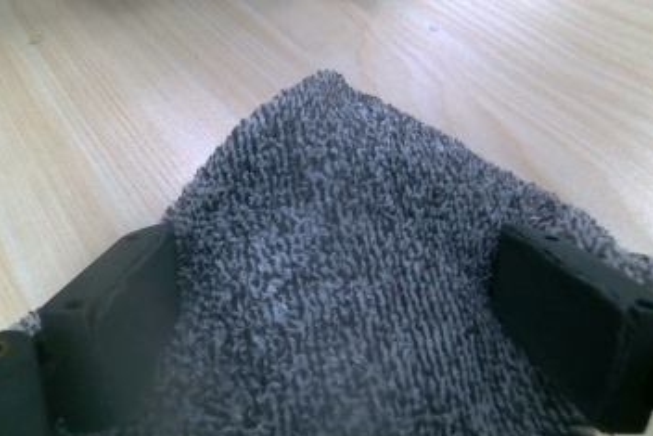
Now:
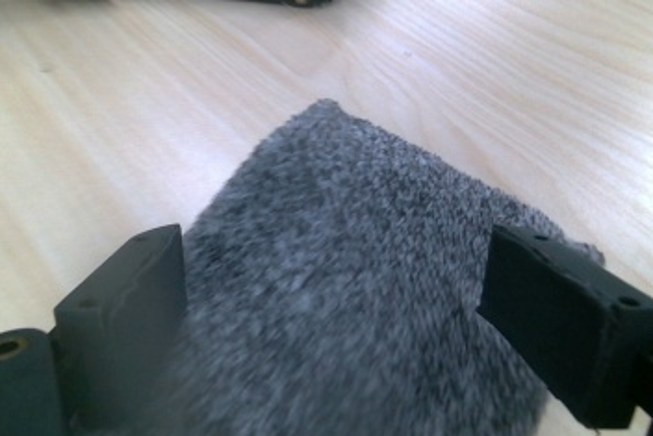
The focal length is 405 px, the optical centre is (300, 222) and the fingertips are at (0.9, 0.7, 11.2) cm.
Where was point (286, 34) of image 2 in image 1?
[295, 6]
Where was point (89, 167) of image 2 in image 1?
[68, 147]
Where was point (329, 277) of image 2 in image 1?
[313, 282]
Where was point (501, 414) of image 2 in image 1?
out of view
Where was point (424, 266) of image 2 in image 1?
[434, 277]
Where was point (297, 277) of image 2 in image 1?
[274, 281]
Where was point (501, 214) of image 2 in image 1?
[535, 216]
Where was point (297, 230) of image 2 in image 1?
[279, 229]
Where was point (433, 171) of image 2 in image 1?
[452, 160]
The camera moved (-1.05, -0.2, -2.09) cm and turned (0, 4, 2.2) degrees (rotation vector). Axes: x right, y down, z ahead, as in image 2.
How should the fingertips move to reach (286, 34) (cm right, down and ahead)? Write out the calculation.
Same point in image 1: (295, 6)
Lens distortion: small
Corrected for the turn = (295, 6) rotated by (0, -4, -2.2) degrees = (258, 6)
Parallax in x = 258 − 286 = -28 px
Pixels from centre = 258 − 300 = -42 px
Depth = (focal length × move right − pixels from centre × move ahead) ÷ parallax = (405 × (-1.05) − (-42) × (-2.09)) ÷ (-28) = (-425.25 − 87.78) ÷ (-28) = -513.03 ÷ (-28) = 18.3 cm
Right of the camera = (x − centre x) × depth ÷ focal length = (286 − 300) × 18.3 ÷ 405 = -0.6 cm
Down from the camera = (y − centre y) × depth ÷ focal length = (34 − 222) × 18.3 ÷ 405 = -8.5 cm
Offset = (right, down, depth) − fingertips = (-0.6, -8.5, 18.3) − (0.9, 0.7, 11.2) = (-1.5, -9.2, 7.1) cm
Between the fingers? no
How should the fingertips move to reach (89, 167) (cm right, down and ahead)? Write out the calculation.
Same point in image 1: (68, 147)
Lens distortion: small
Corrected for the turn = (68, 147) rotated by (0, -4, -2.2) degrees = (26, 154)
Parallax in x = 26 − 89 = -63 px
Pixels from centre = 26 − 300 = -274 px
Depth = (focal length × move right − pixels from centre × move ahead) ÷ parallax = (405 × (-1.05) − (-274) × (-2.09)) ÷ (-63) = (-425.25 − 572.66) ÷ (-63) = -997.91 ÷ (-63) = 15.8 cm
Right of the camera = (x − centre x) × depth ÷ focal length = (89 − 300) × 15.8 ÷ 405 = -8.2 cm
Down from the camera = (y − centre y) × depth ÷ focal length = (167 − 222) × 15.8 ÷ 405 = -2.1 cm
Offset = (right, down, depth) − fingertips = (-8.2, -2.1, 15.8) − (0.9, 0.7, 11.2) = (-9.1, -2.8, 4.6) cm
Between the fingers? no
